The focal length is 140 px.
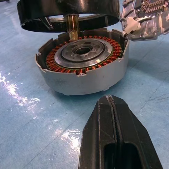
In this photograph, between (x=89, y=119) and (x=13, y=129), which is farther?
(x=13, y=129)

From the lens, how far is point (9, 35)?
12.63 inches

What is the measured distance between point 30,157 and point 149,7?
16.5cm

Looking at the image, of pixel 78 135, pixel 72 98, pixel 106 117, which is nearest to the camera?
pixel 106 117

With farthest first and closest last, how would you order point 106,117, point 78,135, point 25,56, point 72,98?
point 25,56 > point 72,98 > point 78,135 > point 106,117

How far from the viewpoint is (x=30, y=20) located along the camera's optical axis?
0.368ft

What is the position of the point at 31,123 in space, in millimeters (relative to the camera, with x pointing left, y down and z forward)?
(48, 35, 128)

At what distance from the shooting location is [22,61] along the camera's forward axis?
0.219 metres

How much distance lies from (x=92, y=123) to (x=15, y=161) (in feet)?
0.250

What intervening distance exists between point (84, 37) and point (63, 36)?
2.6 centimetres

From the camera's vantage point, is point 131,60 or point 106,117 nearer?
point 106,117

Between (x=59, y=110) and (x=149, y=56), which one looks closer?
(x=59, y=110)

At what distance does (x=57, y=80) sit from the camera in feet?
0.392

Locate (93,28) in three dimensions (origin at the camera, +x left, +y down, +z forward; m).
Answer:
(-0.011, -0.068, 0.170)

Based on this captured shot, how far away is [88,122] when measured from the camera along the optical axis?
0.235 feet

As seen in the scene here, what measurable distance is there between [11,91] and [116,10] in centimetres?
14.3

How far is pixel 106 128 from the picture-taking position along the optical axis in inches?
2.57

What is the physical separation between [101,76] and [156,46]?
0.109 metres

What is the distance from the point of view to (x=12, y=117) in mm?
138

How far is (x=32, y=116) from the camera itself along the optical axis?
134 millimetres

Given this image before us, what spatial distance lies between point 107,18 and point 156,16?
0.202 ft

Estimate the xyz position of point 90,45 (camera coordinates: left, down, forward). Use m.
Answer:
(-0.007, -0.043, 0.153)

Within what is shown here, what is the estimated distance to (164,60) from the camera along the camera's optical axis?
0.153 m
